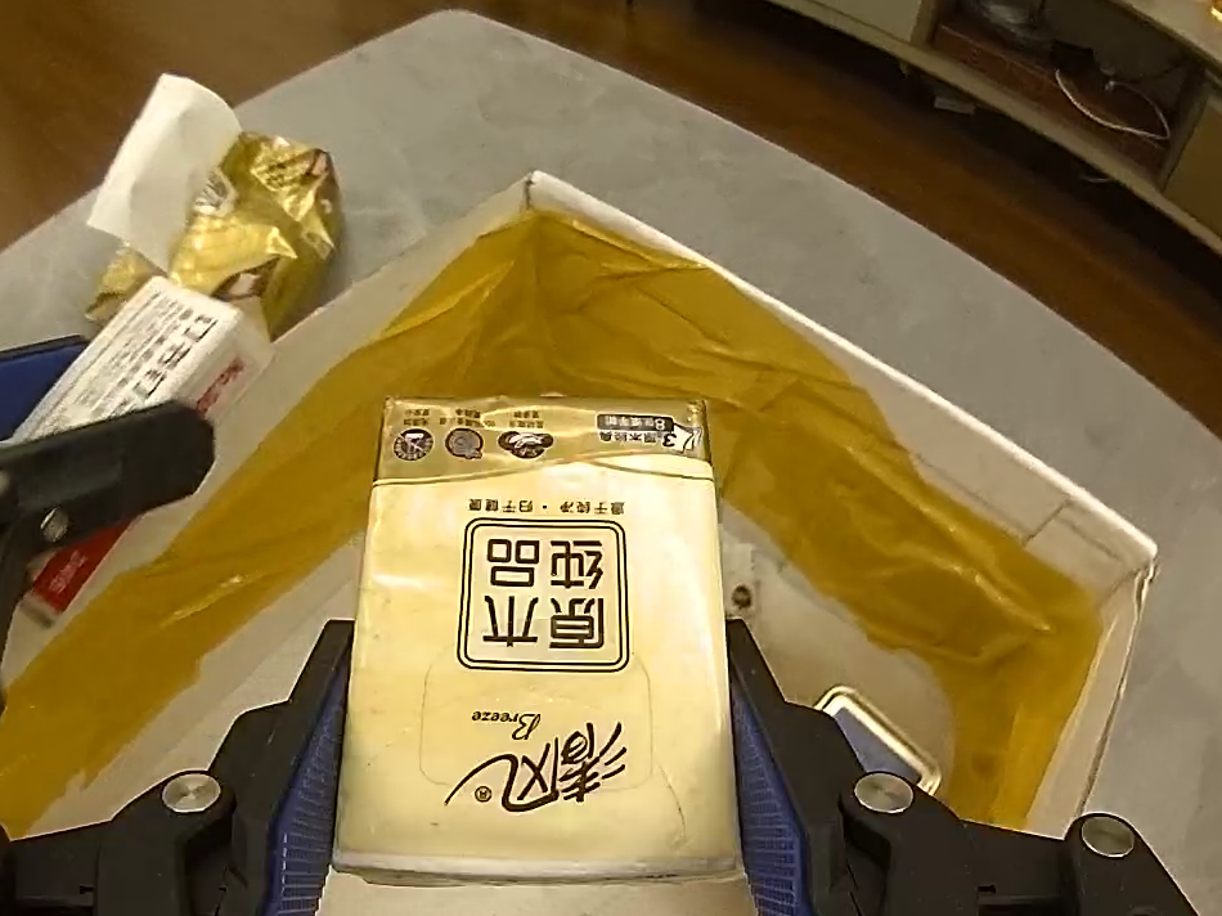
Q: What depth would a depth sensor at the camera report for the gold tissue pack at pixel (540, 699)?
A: Depth: 10 centimeters.
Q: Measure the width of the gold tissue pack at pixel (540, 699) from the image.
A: It's about 5 centimeters across.
